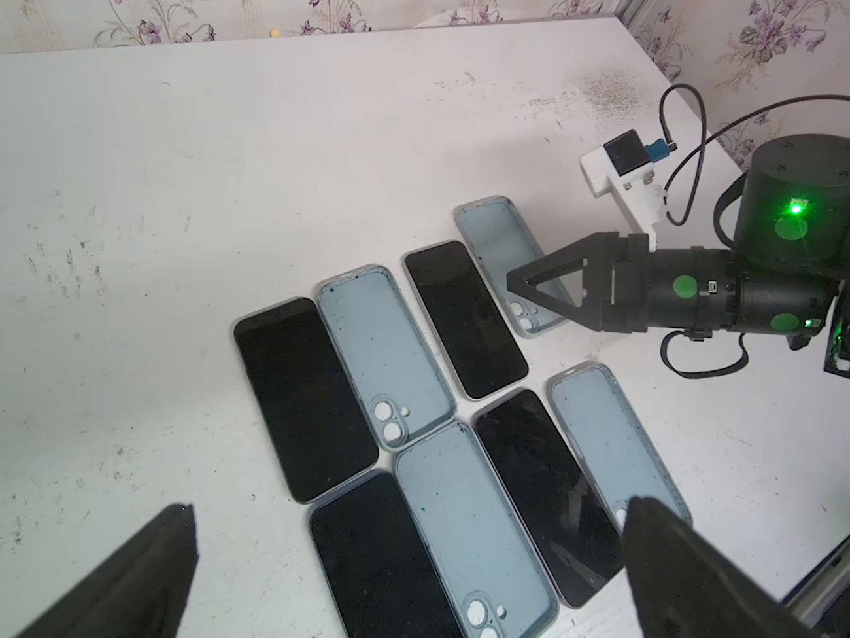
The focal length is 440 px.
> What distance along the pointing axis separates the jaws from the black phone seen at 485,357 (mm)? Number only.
274
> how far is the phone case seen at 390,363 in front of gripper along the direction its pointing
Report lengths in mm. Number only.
253
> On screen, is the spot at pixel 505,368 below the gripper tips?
no
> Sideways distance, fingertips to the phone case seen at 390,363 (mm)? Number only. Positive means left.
17
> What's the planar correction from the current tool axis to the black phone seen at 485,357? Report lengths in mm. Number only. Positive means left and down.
[-71, 162]
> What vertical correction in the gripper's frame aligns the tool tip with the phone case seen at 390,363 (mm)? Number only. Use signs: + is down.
151
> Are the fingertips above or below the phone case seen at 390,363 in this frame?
below
